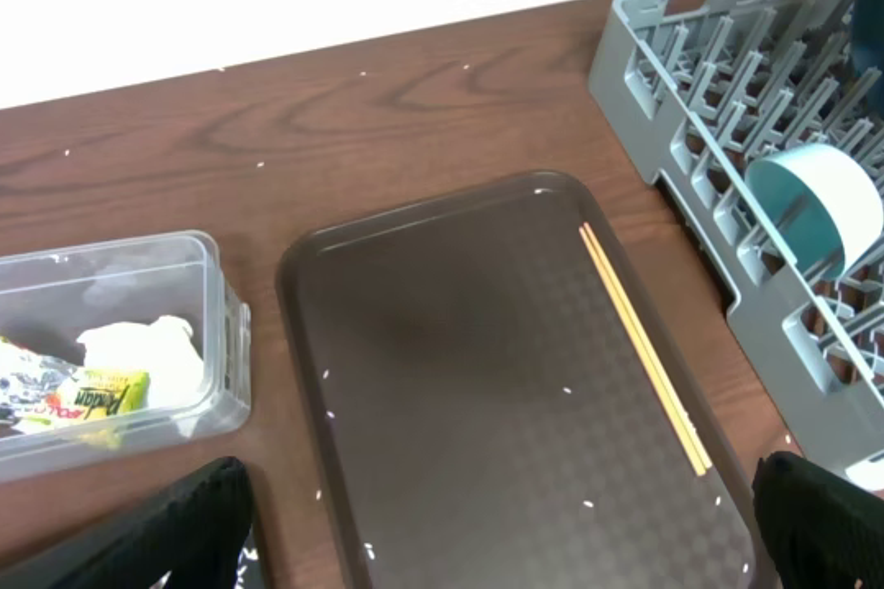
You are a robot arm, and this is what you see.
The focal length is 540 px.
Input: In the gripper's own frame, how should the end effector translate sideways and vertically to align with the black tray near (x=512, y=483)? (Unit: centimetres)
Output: Right: 0.6 cm, then down: 23.5 cm.
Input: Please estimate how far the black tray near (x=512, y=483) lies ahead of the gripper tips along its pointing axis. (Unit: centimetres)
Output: 22.9 cm.
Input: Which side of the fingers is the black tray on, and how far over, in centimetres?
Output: Right: 0.6 cm.
